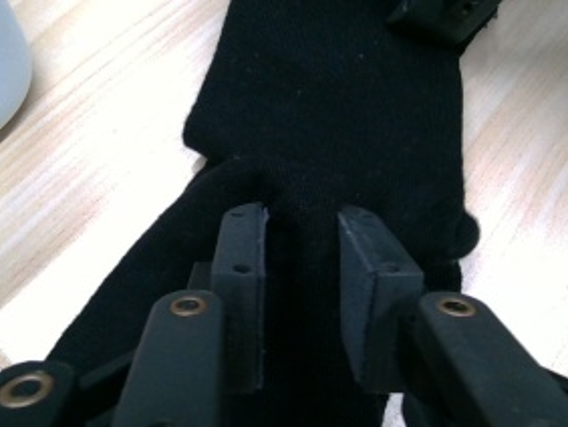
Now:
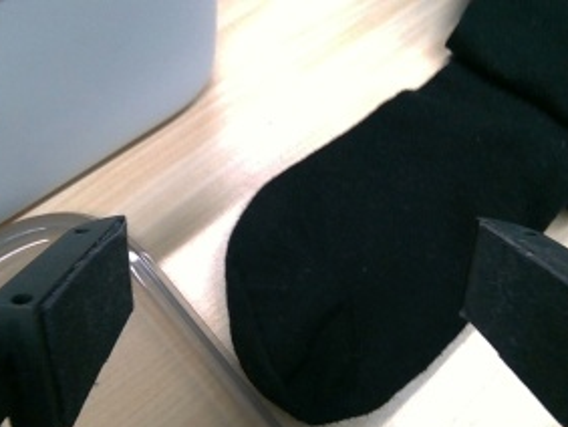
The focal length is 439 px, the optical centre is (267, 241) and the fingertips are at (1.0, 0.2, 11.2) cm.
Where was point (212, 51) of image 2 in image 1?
[31, 60]
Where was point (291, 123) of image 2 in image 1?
[140, 128]
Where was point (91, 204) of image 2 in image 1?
out of view
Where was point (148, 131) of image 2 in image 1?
out of view
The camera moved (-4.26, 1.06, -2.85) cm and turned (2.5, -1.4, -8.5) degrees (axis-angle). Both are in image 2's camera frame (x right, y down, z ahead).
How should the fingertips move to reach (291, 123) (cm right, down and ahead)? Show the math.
Same point in image 1: (140, 128)
Lens distortion: small
Without the rotation = (140, 128) rotated by (-2.5, 1.4, 8.5) degrees = (169, 132)
Shift in x = 169 - 291 = -122 px
Pixels from centre = 169 - 267 = -98 px
Depth = (focal length * move right - pixels from centre * move ahead) / shift = (439 * (-4.26) - (-98) * (-2.85)) / (-122) = (-1870.14 - 279.3) / (-122) = -2149.44 / (-122) = 17.6 cm
Right of the camera = (x - centre x) * depth / focal length = (291 - 267) * 17.6 / 439 = 1.0 cm
Down from the camera = (y - centre y) * depth / focal length = (123 - 241) * 17.6 / 439 = -4.7 cm
Offset = (right, down, depth) - fingertips = (1.0, -4.7, 17.6) - (1.0, 0.2, 11.2) = (0.0, -4.9, 6.4) cm
Between the fingers? no
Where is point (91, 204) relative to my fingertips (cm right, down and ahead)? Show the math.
Same point in image 1: out of view, so can't triangulate
Estimated depth: about 15.8 cm
Right of the camera = (x - centre x) * depth / focal length = (91 - 267) * 15.8 / 439 = -6.3 cm
Down from the camera = (y - centre y) * depth / focal length = (204 - 241) * 15.8 / 439 = -1.3 cm
Offset = (right, down, depth) - fingertips = (-6.3, -1.3, 15.8) - (1.0, 0.2, 11.2) = (-7.3, -1.5, 4.6) cm
Between the fingers? no
